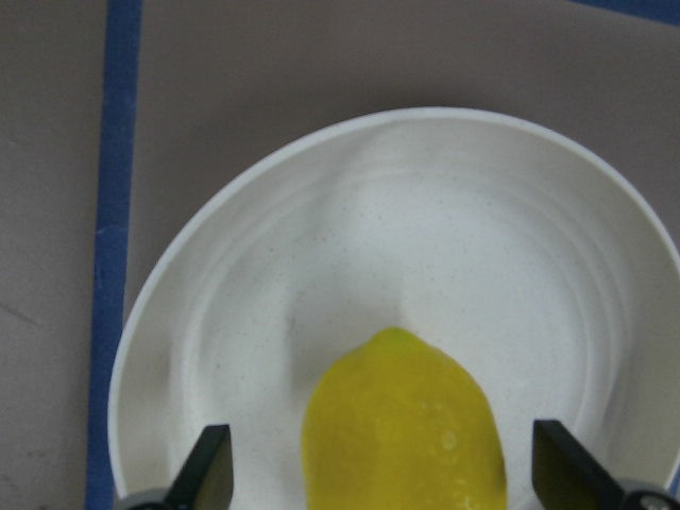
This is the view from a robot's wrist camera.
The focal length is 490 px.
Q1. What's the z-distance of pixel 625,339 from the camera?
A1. I'd estimate 18.7 centimeters.

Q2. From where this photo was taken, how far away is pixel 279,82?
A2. The camera is 15.8 centimeters from pixel 279,82.

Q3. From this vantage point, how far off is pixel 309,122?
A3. Roughly 16.2 centimeters from the viewpoint.

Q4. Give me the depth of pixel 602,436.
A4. The depth is 19.5 centimeters.

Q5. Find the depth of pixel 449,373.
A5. Approximately 13.8 centimeters.

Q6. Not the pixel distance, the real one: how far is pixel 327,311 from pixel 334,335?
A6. Just about 0.9 centimeters.

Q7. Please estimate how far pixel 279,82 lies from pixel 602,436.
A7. approx 18.1 centimeters

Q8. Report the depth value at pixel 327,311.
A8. 17.3 centimeters.

